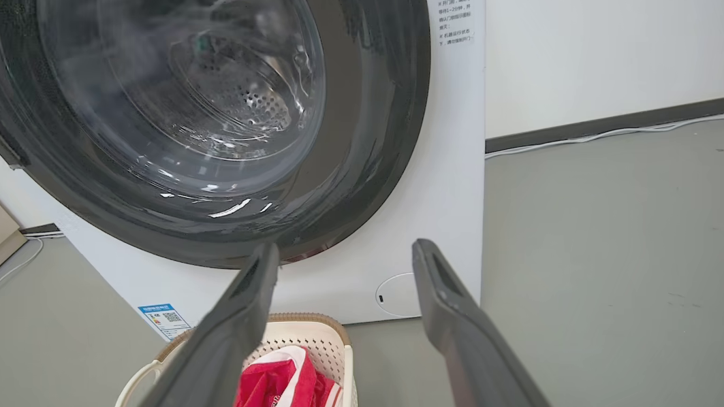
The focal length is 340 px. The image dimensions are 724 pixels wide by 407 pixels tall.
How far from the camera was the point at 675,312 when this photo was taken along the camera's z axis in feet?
1.737

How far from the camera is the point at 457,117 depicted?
348mm

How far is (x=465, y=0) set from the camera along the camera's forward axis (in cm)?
28.0

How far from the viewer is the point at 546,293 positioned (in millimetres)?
592

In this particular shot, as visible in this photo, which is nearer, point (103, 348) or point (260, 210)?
point (260, 210)

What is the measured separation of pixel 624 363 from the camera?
48.6 centimetres

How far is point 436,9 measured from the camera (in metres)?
0.284

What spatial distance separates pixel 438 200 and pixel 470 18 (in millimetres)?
202

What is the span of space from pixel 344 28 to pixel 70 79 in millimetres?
325

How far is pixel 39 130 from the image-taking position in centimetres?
35.0

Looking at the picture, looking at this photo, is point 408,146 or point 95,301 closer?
point 408,146

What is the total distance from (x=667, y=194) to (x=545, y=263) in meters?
0.339

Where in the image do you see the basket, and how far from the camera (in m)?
(327,350), 0.468 m

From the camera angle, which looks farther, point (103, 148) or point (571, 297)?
point (571, 297)

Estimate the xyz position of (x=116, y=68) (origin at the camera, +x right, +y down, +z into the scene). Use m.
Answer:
(-0.278, -0.153, 0.350)

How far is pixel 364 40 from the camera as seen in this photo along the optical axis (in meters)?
0.271

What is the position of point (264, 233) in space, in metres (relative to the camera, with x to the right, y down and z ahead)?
(-0.120, 0.038, 0.409)

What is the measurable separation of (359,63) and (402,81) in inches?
1.60
